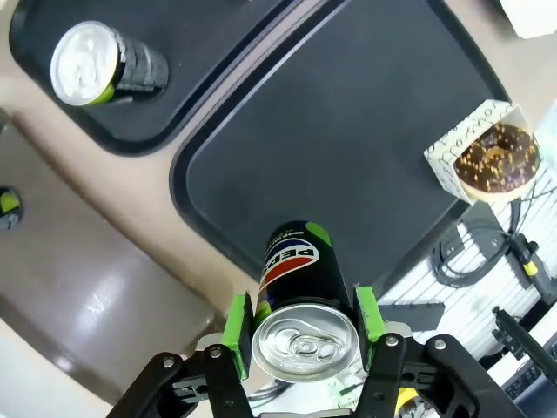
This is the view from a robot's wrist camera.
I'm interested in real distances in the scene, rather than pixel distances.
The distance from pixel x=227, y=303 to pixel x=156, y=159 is 17.5cm.
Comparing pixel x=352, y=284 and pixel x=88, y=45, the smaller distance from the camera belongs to pixel x=88, y=45.
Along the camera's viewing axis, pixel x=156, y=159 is 28.9cm out.
